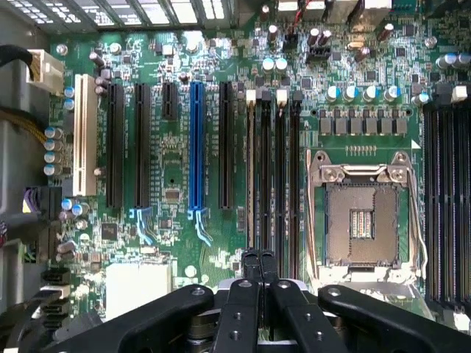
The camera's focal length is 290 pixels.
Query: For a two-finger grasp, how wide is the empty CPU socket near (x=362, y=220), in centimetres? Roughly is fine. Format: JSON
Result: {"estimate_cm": 5}
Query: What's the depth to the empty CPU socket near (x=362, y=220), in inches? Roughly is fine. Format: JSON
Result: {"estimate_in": 8}
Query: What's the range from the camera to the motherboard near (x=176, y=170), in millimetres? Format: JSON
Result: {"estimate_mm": 212}
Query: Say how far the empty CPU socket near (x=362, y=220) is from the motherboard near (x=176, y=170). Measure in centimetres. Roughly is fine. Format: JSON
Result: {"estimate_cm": 14}
